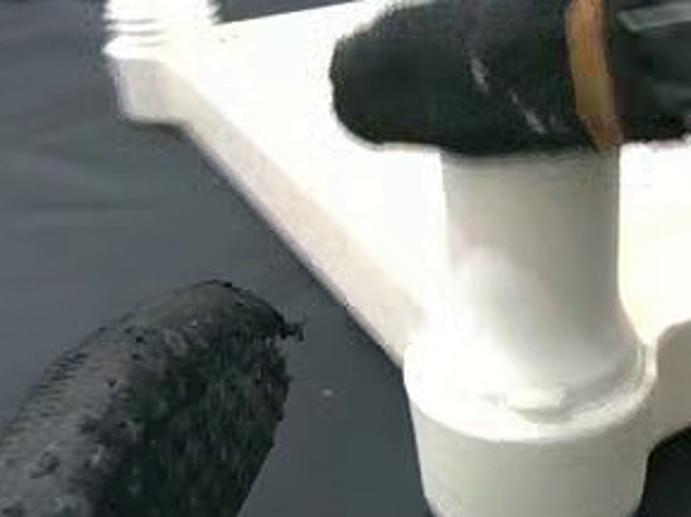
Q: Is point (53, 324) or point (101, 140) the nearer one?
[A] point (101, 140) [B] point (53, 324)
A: B
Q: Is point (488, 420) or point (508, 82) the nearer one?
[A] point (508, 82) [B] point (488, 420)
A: A
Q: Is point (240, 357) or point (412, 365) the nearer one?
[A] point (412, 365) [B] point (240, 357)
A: B
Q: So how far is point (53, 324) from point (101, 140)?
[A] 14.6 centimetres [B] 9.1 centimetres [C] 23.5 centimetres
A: A
